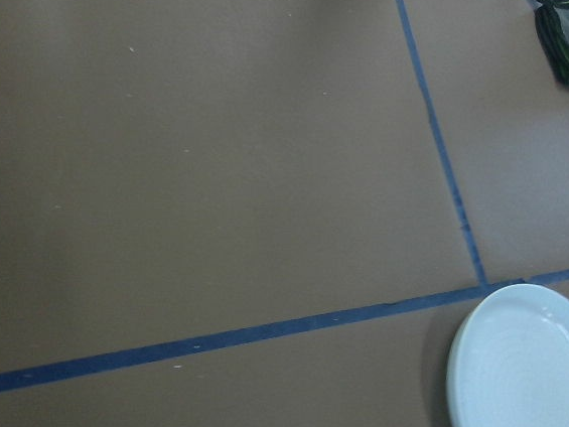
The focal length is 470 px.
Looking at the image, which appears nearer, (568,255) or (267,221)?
(267,221)

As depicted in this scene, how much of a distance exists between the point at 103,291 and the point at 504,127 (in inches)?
15.84

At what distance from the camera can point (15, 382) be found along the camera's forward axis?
0.254m

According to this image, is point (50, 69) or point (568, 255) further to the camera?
point (568, 255)

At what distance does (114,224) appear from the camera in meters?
0.298

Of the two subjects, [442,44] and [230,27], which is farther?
[442,44]

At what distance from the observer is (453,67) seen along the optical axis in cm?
46.7

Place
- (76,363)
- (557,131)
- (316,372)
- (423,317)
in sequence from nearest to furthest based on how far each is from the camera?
(76,363), (316,372), (423,317), (557,131)

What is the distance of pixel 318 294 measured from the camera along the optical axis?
0.341 metres

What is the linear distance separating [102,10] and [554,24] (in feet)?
1.623

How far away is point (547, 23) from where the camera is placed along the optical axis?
1.784 feet

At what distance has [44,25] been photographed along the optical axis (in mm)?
316

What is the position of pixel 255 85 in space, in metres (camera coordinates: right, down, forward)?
(-0.023, -0.101, 0.370)

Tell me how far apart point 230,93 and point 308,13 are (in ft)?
0.384

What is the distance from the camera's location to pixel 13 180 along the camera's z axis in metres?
0.282

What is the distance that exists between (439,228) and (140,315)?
255 mm

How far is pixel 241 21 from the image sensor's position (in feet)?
1.251

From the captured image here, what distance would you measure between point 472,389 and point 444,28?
0.343 m

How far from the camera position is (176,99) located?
1.115 ft

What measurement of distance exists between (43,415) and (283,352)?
14.7cm

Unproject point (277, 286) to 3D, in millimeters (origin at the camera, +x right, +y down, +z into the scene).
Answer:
(-5, 52, 330)

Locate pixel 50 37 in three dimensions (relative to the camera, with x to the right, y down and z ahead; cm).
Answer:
(-15.9, -12.0, 31.5)

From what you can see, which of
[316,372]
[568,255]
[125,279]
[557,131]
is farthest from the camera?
[557,131]
